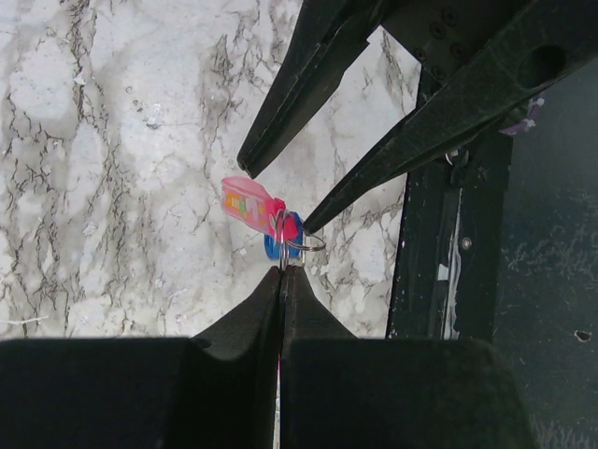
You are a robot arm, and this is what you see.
From the lens, the surface at x=448, y=343 is about 0.033 meters away.
From the camera's viewpoint, the farther of the surface at x=579, y=323 and the surface at x=220, y=78 is the surface at x=579, y=323.
Between the surface at x=461, y=25 and the surface at x=81, y=79, the distance is 0.301 meters.
Between the surface at x=340, y=425 and the surface at x=35, y=102, the nearer to the camera turns out to be the surface at x=340, y=425.
The camera is separated from the surface at x=81, y=79 by 0.297 meters.
The surface at x=461, y=25 appears at a camera distance of 0.113 meters.
